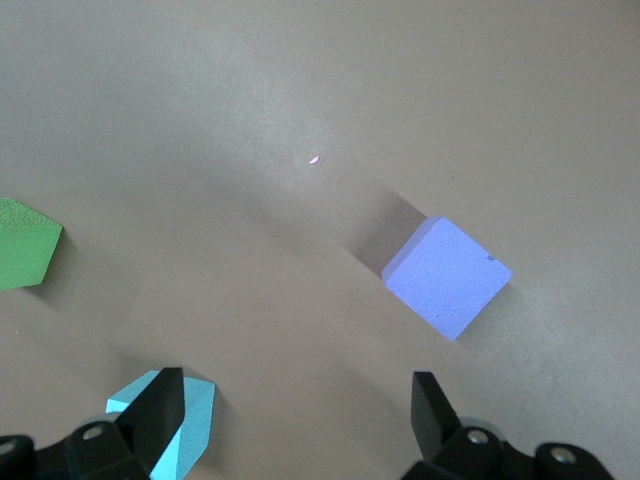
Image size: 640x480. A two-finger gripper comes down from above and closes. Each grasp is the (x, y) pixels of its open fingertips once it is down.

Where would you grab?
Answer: [[381, 294], [501, 252]]

